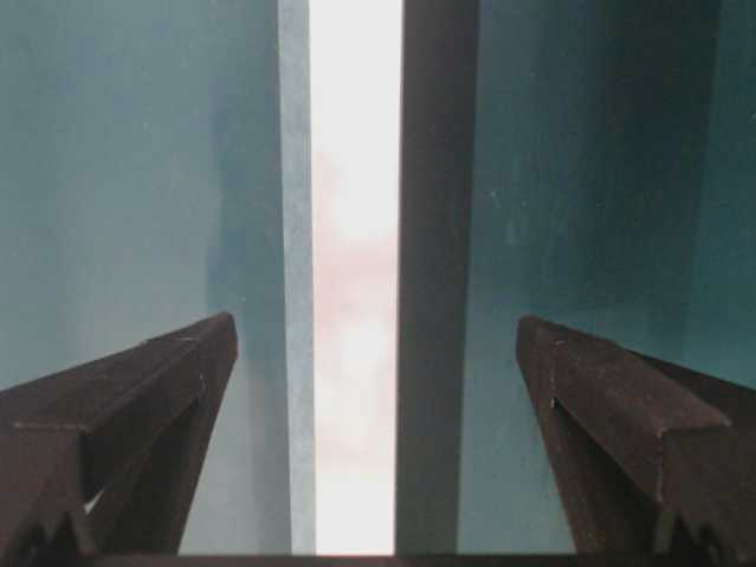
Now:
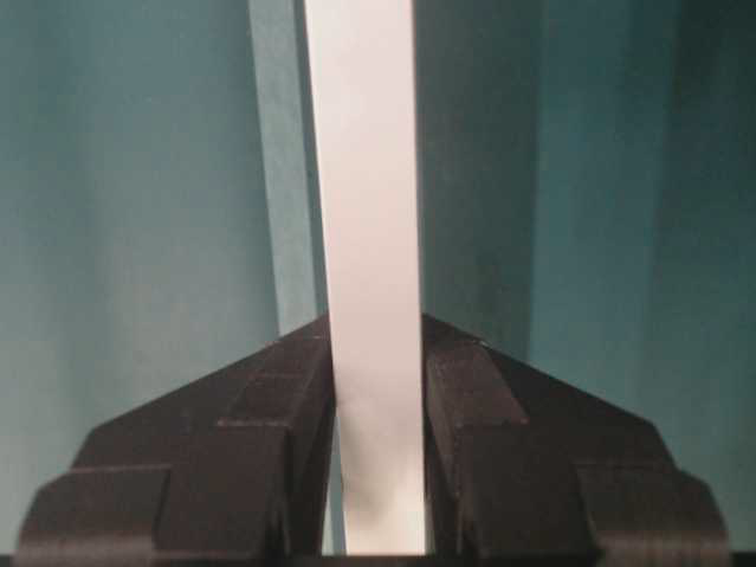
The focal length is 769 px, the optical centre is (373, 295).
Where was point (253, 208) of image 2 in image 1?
[266, 272]
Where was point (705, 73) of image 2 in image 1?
out of view
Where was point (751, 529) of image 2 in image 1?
out of view
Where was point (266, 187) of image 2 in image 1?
[284, 245]
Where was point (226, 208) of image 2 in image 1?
[232, 271]
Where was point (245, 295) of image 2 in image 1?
[249, 382]
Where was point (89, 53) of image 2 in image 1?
[76, 73]
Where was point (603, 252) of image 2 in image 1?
[709, 343]
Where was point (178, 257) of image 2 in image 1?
[168, 330]
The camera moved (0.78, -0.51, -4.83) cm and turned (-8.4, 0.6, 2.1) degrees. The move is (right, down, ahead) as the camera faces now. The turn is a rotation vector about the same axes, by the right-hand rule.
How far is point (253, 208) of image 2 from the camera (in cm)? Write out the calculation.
Same point in image 1: (266, 272)
Lens distortion: small
Corrected for the turn = (266, 272) rotated by (8.4, -0.6, -2.1) degrees = (253, 162)
Parallax in y = 162 - 208 = -46 px
Pixels from centre = 162 - 295 = -133 px
Depth = (focal length * move down - pixels from centre * move ahead) / parallax = (769 * (-0.51) - (-133) * (-4.83)) / (-46) = (-392.19 - 642.39) / (-46) = -1034.58 / (-46) = 22.5 cm
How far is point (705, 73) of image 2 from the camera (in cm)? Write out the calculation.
Same point in image 1: out of view, so can't triangulate
Depth by eye: about 20.5 cm
